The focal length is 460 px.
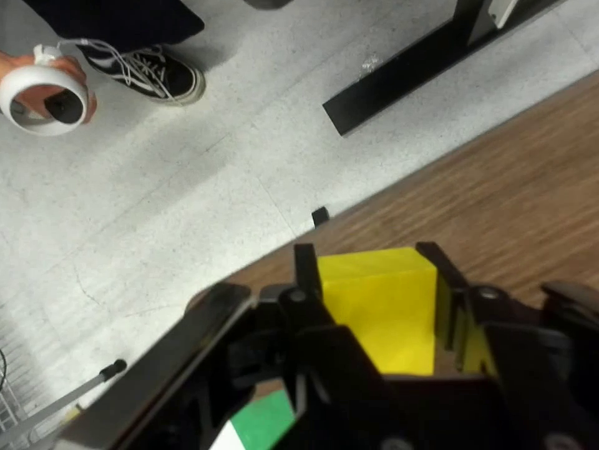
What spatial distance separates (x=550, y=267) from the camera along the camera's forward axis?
0.608 ft

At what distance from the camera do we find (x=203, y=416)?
0.098m

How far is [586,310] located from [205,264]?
894mm

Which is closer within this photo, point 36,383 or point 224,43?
point 224,43

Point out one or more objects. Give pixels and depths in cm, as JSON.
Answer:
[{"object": "small bright-yellow chunky block", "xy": [380, 319], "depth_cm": 14.2}]

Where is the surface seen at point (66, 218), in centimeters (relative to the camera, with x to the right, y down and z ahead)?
(-53.6, -1.5, 104.1)

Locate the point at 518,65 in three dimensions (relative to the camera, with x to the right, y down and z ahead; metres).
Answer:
(0.397, -0.290, 0.841)

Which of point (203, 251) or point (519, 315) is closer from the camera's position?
point (519, 315)

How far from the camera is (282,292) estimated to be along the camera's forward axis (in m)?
0.130

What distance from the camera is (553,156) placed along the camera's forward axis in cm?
18.5

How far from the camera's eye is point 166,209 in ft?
3.230

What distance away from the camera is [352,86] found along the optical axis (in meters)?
0.871

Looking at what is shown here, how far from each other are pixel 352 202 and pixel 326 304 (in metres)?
0.768

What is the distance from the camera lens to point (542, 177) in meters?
0.186

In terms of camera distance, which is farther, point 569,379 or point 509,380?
point 569,379

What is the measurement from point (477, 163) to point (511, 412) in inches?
5.19

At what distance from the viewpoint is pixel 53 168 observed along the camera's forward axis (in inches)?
41.18

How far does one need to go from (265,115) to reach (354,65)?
20.0 cm
